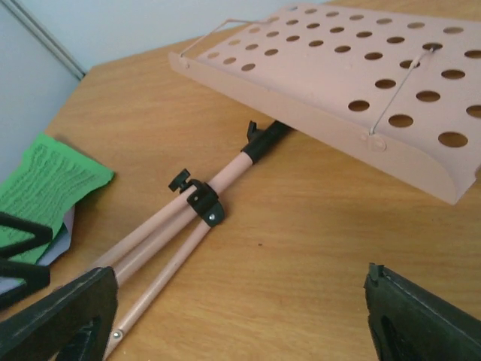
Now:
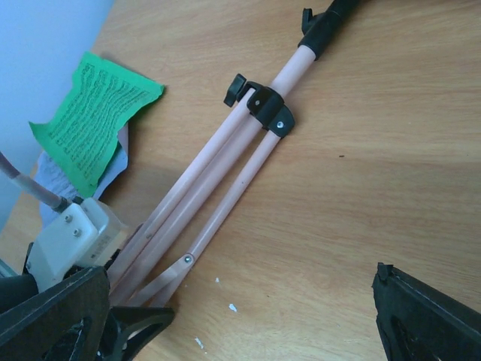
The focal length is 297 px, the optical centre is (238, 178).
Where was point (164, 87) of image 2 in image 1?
[114, 173]
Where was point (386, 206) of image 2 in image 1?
[292, 288]
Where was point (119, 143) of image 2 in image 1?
[63, 224]
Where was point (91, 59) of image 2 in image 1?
[45, 140]
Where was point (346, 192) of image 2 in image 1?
[263, 275]
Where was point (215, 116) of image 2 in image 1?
[158, 204]
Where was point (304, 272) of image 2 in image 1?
[226, 350]
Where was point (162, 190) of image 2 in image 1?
hidden
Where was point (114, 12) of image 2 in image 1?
[74, 99]
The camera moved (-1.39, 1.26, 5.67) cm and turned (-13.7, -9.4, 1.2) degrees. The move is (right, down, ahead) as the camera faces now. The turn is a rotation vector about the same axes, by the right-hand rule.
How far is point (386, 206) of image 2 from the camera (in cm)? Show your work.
Same point in image 1: (292, 288)
Lens distortion: small
Without the rotation = (292, 288) rotated by (13.7, 9.4, -1.2) degrees = (341, 214)
Parallax in x = 341 − 386 = -45 px
Pixels from centre = 341 − 238 = 103 px
Depth = (focal length × move right − pixels from centre × move ahead) ÷ parallax = (297 × (-1.39) − 103 × 5.67) ÷ (-45) = (-412.83 − 584.01) ÷ (-45) = -996.84 ÷ (-45) = 22.2 cm
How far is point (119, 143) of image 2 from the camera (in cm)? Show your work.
Same point in image 1: (63, 224)
Lens distortion: small
Without the rotation = (63, 224) rotated by (13.7, 9.4, -1.2) degrees = (125, 155)
Parallax in y = 155 − 143 = 12 px
Pixels from centre = 155 − 178 = -23 px
Depth = (focal length × move down − pixels from centre × move ahead) ÷ parallax = (297 × 1.26 − (-23) × 5.67) ÷ 12 = (374.22 − (-130.41)) ÷ 12 = 504.63 ÷ 12 = 42.1 cm
